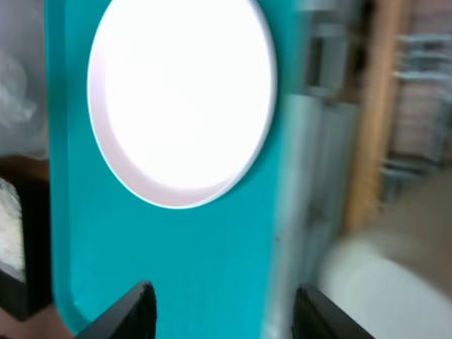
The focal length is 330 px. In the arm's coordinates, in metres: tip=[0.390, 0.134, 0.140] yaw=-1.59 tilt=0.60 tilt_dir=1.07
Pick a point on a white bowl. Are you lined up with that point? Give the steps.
White bowl: pixel (182, 73)
Going straight down, the gripper lands at: (282, 250)
Offset right in the image ≈ -0.130 m
Offset up in the image ≈ 0.093 m
Image right, in the arm's axes = (cos(yaw), sin(yaw)) = (cos(-1.59), sin(-1.59)) = (-0.019, -1.000)
Image up, in the arm's axes = (-sin(yaw), cos(yaw)) = (1.000, -0.019)
Move = offset right × image right + offset up × image up = -0.130 × (-0.019, -1.000) + 0.093 × (1.000, -0.019) = (0.095, 0.128) m
Target = tip + move = (0.390, 0.134) + (0.095, 0.128) = (0.485, 0.262) m
Distance to move = √(0.095² + 0.128²) = 0.159 m
Lined up (within 0.02 m)? 0.159 ≥ 0.02, so no
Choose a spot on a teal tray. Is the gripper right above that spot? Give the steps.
Teal tray: pixel (126, 242)
Going straight down, the gripper lands at: (282, 250)
Offset right in the image ≈ -0.209 m
Offset up in the image ≈ -0.070 m, ignoring height (the point only appears above the landing spot because of the viewpoint)
Image right, in the arm's axes = (cos(yaw), sin(yaw)) = (cos(-1.59), sin(-1.59)) = (-0.019, -1.000)
Image up, in the arm's axes = (-sin(yaw), cos(yaw)) = (1.000, -0.019)
Move = offset right × image right + offset up × image up = -0.209 × (-0.019, -1.000) + (-0.070) × (1.000, -0.019) = (-0.066, 0.210) m
Target = tip + move = (0.390, 0.134) + (-0.066, 0.210) = (0.324, 0.344) m
Distance to move = √((-0.066)² + 0.210²) = 0.220 m
Lined up (within 0.02 m)? 0.220 ≥ 0.02, so no
